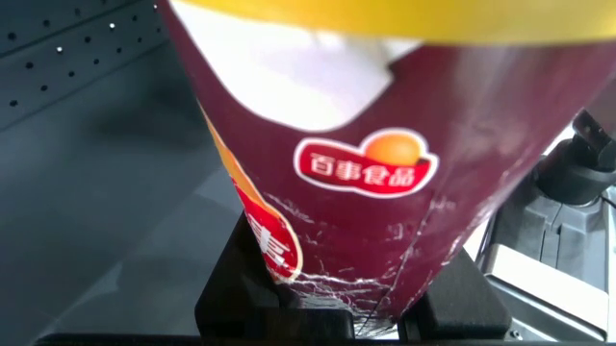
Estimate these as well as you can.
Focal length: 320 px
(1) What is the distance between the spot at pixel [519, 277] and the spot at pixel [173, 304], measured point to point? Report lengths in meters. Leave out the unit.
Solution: 0.378
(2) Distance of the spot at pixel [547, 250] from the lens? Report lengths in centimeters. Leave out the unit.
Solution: 40.3
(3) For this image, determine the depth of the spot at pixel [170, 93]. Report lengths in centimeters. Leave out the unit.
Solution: 32.2
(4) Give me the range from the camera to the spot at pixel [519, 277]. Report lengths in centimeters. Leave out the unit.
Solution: 37.7
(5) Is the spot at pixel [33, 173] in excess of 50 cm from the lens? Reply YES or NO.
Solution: NO
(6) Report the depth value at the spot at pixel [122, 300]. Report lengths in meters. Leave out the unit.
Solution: 0.217
